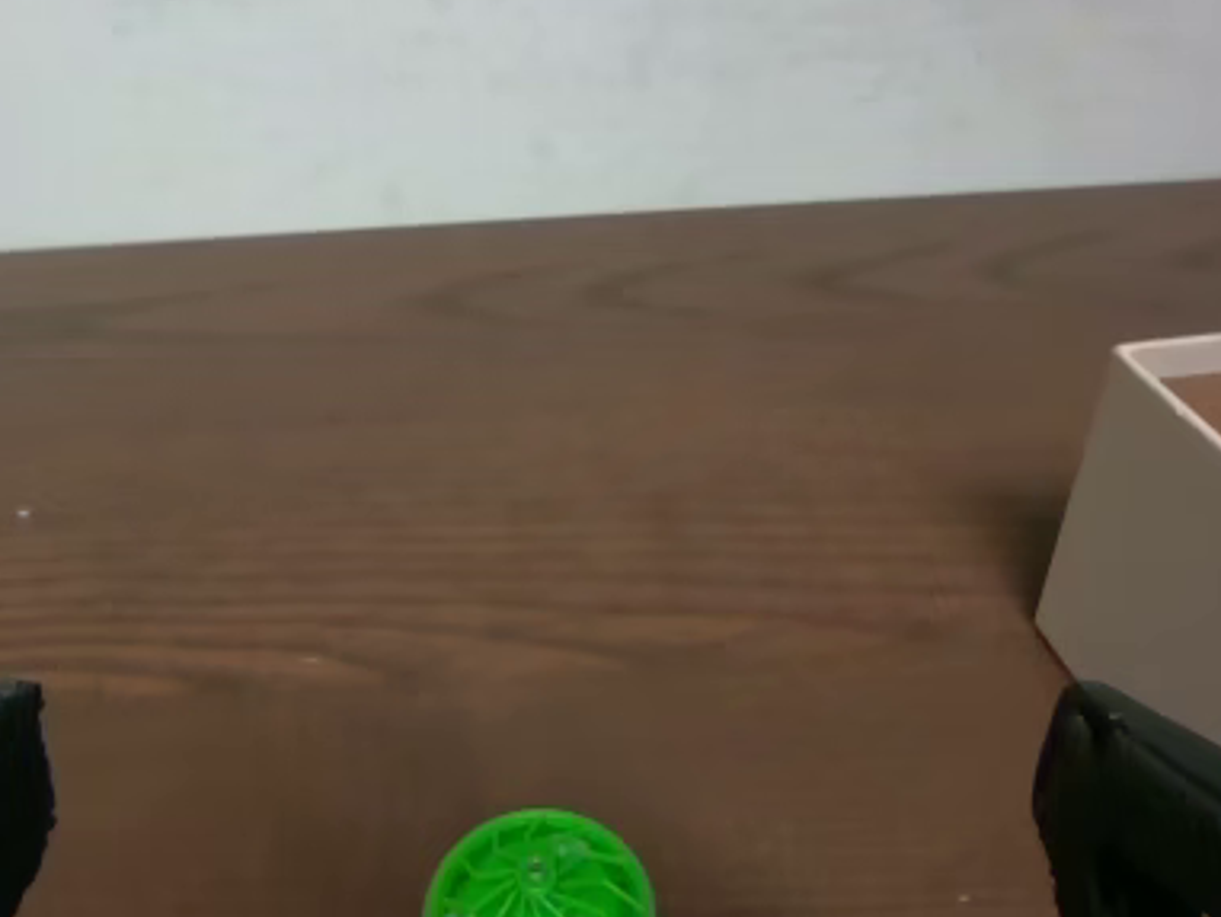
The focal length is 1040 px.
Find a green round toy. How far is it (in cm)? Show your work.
Position in the image: (538, 883)
Endpoints: (436, 877), (647, 877)
Span in pixels = 647 − 436 = 211 px
Physical span ≈ 4.8 cm
Distance = focal length × physical span / span in pixels = 1040 × 4.8 / 211 = 23.7 cm
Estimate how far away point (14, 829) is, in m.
0.091
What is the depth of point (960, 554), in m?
0.357
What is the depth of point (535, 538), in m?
0.375
